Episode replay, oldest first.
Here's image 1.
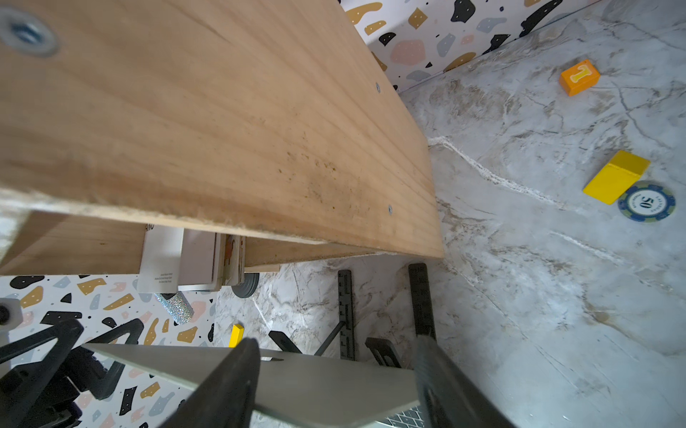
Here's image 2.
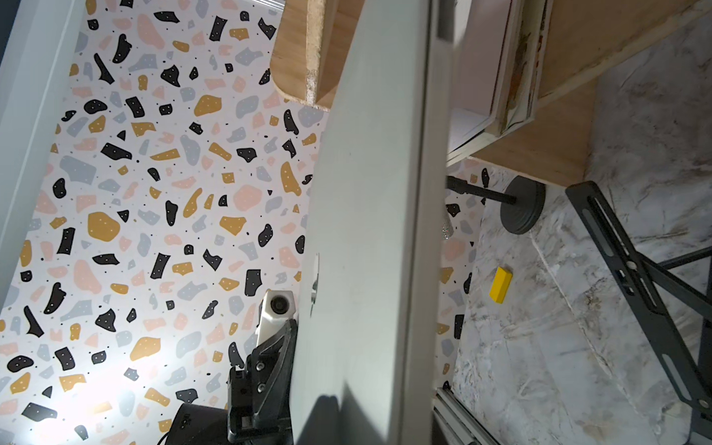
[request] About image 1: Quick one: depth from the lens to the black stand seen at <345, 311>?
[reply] 18.2 inches, roughly.
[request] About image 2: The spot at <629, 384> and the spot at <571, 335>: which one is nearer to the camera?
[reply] The nearer one is the spot at <629, 384>.
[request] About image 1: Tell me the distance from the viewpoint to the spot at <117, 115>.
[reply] Roughly 2.7 inches.
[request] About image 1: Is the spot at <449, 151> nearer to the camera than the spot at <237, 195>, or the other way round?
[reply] Closer: the spot at <237, 195>
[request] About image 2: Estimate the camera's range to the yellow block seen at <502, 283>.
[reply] Somewhere near 24.6 inches.
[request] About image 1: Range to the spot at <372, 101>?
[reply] Estimated at 9.3 inches.
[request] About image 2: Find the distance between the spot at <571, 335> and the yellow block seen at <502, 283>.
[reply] About 6.9 inches.
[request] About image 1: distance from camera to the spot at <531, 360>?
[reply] Roughly 12.1 inches.
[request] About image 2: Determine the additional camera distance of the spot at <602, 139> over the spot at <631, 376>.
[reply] 4.4 inches, approximately.
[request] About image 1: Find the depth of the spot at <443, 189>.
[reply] Its depth is about 15.8 inches.
